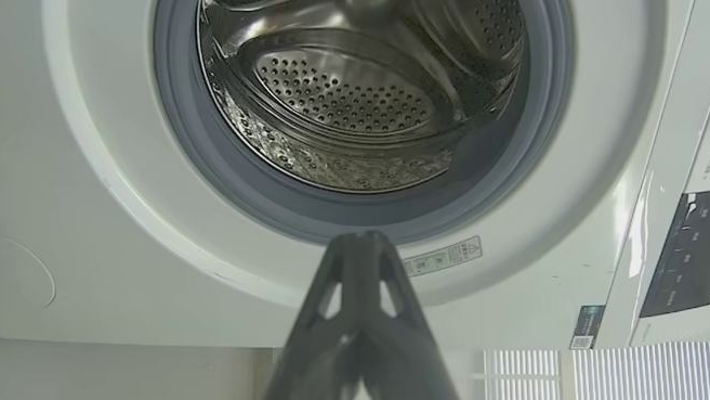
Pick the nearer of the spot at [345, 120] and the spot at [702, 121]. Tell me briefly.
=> The spot at [702, 121], I think.
